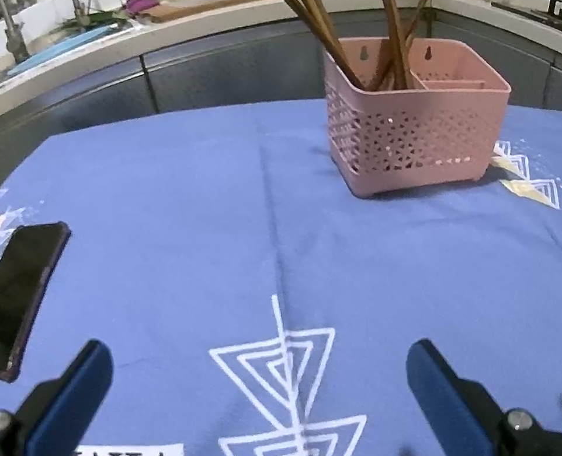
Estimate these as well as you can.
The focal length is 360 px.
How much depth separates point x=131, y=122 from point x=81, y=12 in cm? 24.9 cm.
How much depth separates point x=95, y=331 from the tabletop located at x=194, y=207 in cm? 9.1 cm.
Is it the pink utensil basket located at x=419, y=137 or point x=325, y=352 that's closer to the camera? Point x=325, y=352.
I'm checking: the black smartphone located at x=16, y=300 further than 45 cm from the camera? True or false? False.
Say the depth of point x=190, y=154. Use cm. 40.0 cm.
